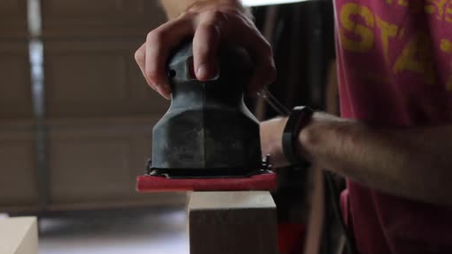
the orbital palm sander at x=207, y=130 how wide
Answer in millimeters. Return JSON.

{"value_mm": 111}

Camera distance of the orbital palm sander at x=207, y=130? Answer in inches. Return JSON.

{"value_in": 24.5}

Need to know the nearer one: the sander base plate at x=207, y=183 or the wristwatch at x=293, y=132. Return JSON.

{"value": "sander base plate"}

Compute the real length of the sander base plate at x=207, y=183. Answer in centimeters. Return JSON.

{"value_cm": 10.2}

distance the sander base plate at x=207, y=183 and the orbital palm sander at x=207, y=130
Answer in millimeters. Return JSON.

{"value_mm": 50}

